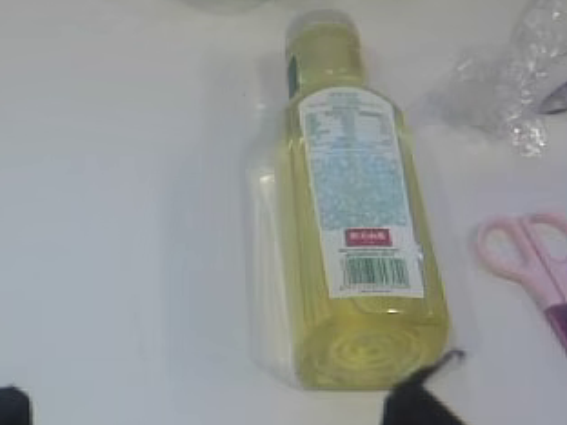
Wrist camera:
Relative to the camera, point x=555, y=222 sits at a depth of 0.466 m.
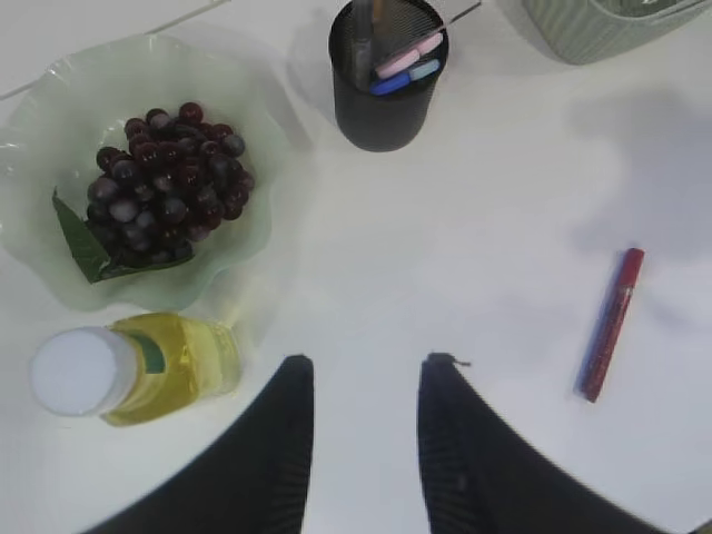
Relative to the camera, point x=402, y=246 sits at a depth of 0.459 m.
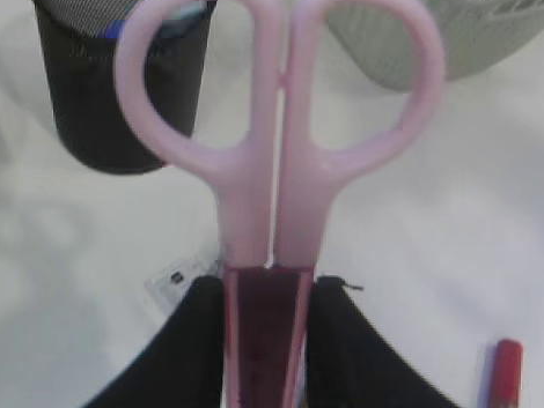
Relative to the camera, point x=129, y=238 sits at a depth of 0.299 m.
